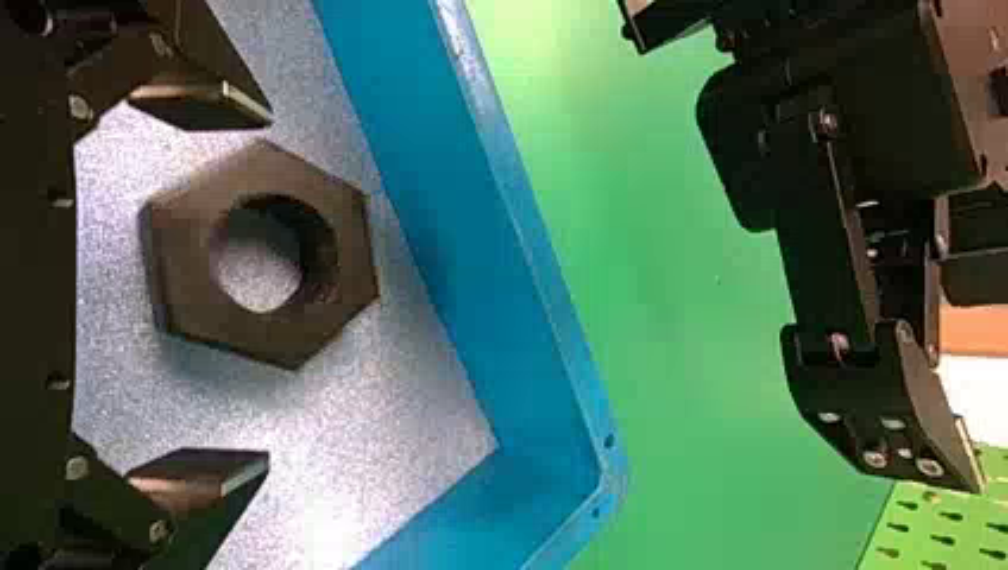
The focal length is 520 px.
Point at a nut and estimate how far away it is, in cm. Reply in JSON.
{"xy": [265, 181], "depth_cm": 22.5}
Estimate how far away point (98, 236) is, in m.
0.21
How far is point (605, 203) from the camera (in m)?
0.42
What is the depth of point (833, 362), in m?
0.12
